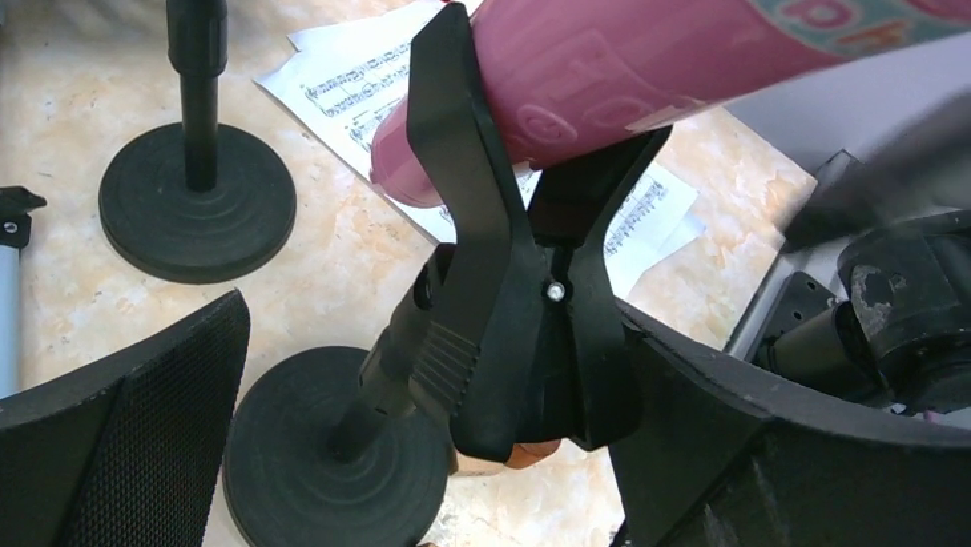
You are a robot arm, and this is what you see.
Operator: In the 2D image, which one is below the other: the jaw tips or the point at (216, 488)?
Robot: the point at (216, 488)
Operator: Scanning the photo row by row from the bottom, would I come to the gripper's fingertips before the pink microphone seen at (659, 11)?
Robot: yes
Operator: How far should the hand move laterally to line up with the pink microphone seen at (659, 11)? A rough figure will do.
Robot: right: 3 centimeters
